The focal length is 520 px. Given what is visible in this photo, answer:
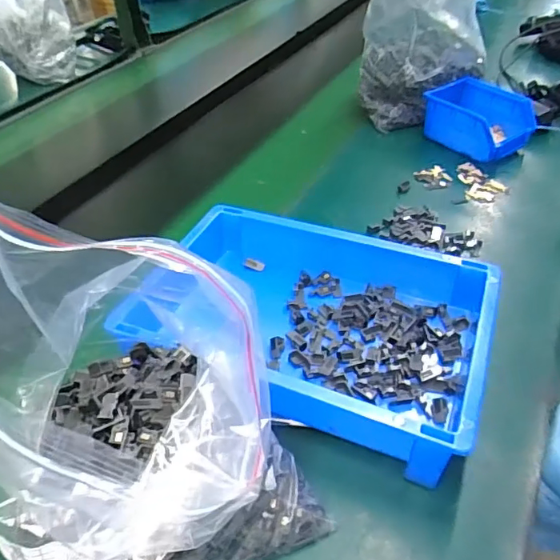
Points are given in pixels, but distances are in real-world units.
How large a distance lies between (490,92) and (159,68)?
32.27 inches

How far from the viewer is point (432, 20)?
0.844 m

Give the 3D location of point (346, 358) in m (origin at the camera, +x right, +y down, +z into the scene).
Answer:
(0.061, 0.072, 0.473)

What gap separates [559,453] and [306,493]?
1.284 feet

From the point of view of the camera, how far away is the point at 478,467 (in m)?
0.413

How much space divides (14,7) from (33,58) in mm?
99

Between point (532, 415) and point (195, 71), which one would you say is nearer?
point (532, 415)

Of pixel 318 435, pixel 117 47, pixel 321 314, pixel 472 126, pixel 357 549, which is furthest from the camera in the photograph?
pixel 117 47

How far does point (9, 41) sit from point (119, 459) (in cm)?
110.0

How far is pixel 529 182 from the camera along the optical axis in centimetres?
77.7

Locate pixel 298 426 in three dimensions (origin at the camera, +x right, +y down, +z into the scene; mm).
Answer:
(16, 124, 438)

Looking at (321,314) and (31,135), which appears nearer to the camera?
(321,314)

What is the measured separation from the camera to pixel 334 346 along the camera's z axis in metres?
0.491

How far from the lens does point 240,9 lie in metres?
1.623

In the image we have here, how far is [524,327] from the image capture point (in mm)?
555

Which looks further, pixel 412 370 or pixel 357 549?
pixel 412 370

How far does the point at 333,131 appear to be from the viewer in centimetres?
85.6

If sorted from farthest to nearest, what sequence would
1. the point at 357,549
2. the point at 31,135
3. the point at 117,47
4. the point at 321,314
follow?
the point at 117,47 > the point at 31,135 > the point at 321,314 > the point at 357,549

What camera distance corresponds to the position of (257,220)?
0.574 meters

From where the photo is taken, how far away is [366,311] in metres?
0.518

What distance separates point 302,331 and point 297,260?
0.380 feet

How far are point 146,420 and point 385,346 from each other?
0.783 ft

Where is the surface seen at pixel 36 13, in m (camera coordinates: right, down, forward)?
(-0.526, -0.576, 1.115)
